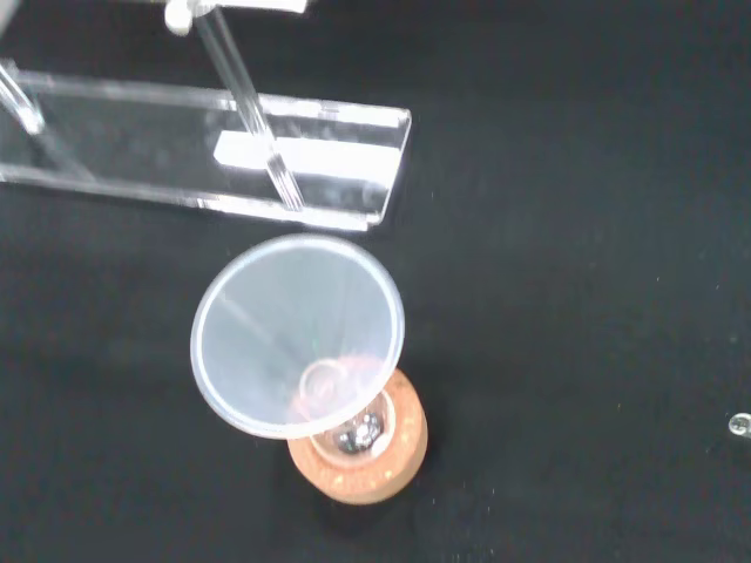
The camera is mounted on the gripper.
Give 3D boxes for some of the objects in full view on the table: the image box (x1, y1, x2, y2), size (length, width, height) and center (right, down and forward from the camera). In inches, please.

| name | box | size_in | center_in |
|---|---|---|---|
| round cork stand | [287, 369, 428, 504] | [3.0, 2.1, 1.1] | [-0.1, 3.9, 16.1] |

